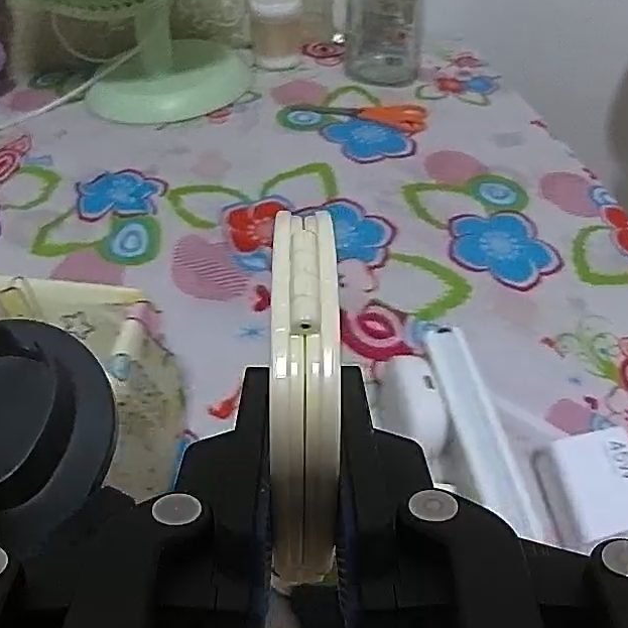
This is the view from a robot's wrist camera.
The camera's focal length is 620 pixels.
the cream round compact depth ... 3.5 inches
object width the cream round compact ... 0.4 inches
